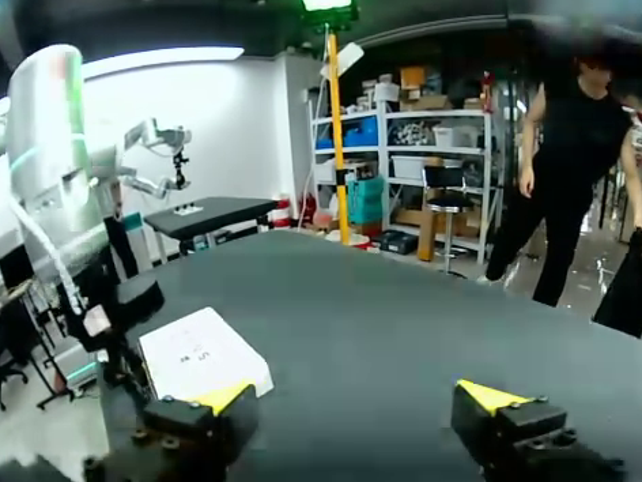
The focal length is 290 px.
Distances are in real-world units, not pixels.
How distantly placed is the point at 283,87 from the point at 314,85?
0.498 meters

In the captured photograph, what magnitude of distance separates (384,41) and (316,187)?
2.212 metres

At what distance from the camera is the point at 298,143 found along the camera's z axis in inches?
148.27

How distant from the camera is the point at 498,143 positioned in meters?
2.272

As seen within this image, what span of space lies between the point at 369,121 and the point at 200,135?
6.493 feet

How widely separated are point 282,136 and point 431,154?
80.10 inches

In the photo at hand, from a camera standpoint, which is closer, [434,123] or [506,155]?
[506,155]

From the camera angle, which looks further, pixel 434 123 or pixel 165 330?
pixel 434 123

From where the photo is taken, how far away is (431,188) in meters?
2.130

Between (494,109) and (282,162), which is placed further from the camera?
(282,162)

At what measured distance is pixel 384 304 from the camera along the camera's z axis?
0.505 m

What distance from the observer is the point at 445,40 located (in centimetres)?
248.2

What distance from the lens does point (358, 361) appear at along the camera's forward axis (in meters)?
0.366

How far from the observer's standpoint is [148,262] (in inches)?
102.53

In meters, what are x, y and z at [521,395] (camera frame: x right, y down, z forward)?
(0.246, 0.186, 0.248)

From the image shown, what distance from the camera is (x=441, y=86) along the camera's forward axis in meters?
2.255

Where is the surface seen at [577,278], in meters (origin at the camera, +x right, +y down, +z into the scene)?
(2.389, 0.268, 1.855)

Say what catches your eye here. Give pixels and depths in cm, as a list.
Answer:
- box (203, 351): 34.5 cm
